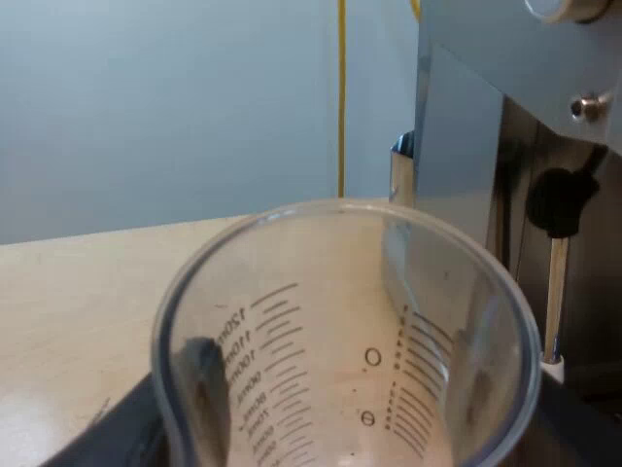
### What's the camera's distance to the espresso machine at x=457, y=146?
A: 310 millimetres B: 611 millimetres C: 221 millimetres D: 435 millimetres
A: 310 millimetres

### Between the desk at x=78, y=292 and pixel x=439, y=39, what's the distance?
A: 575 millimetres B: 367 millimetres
B: 367 millimetres

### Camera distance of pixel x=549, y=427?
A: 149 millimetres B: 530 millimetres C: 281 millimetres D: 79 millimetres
D: 79 millimetres

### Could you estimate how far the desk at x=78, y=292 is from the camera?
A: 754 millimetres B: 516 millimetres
B: 516 millimetres

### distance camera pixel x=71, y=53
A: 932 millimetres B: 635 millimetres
A: 932 millimetres

